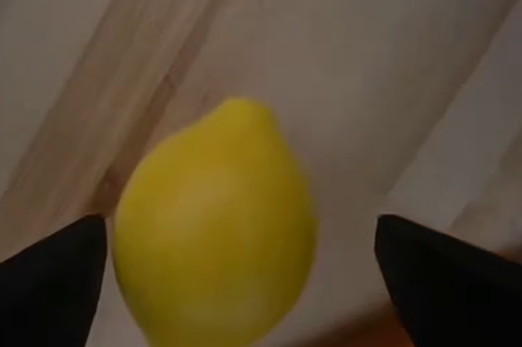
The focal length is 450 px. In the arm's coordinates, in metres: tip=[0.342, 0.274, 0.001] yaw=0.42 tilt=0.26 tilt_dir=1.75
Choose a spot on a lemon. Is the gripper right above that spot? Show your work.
Lemon: pixel (214, 233)
Going straight down, the gripper lands at: (245, 238)
Error right in the picture ≈ -0.009 m
Error up in the picture ≈ 0.005 m
Picture right, in the arm's axes = (cos(yaw), sin(yaw)) = (cos(0.42), sin(0.42)) = (0.913, 0.408)
Picture up, in the arm's axes = (-sin(yaw), cos(yaw)) = (-0.408, 0.913)
Move = error right · picture right + error up · picture up = -0.009 · (0.913, 0.408) + 0.005 · (-0.408, 0.913) = (-0.010, 0.001) m
Target = tip + move = (0.342, 0.274) + (-0.010, 0.001) = (0.332, 0.275) m
Length of the move = √((-0.010)² + 0.001²) = 0.010 m
Lined up (within 0.02 m)? 0.010 < 0.02, so yes
